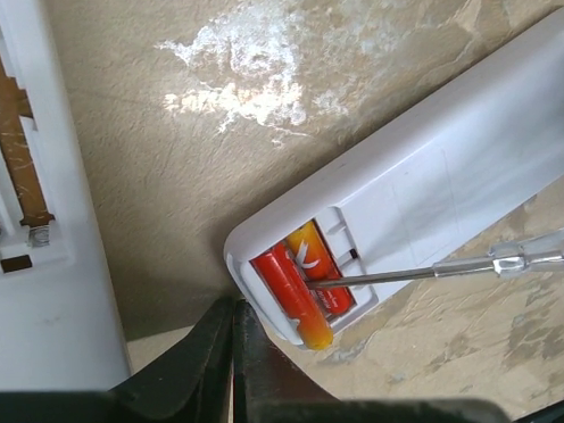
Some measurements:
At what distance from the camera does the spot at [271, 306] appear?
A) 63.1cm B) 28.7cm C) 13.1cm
C)
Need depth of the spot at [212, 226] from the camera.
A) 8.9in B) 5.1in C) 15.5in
B)
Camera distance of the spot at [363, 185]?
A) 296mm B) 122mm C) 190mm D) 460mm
B)
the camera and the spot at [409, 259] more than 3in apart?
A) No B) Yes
B)
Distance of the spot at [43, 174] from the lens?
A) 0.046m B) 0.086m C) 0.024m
B)
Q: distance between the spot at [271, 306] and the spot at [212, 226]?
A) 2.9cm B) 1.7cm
A)
